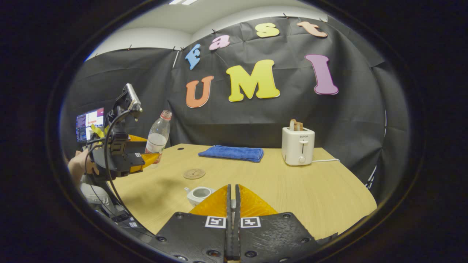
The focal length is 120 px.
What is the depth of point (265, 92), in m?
0.648
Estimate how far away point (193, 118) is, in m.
0.931
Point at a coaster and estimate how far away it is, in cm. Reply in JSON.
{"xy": [194, 173], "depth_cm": 43.1}
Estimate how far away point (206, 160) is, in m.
0.587
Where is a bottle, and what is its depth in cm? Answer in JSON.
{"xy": [157, 133], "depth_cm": 25.4}
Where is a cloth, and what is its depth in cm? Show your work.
Location: (231, 152)
Endpoints: (203, 151), (263, 155)
Size in pixels = √((263 - 203)² + (155 - 151)²) = 60 px
True size ≈ 34.1 cm
Distance = focal length · true size / size in pixels = 120 · 34.1 / 60 = 68.2 cm
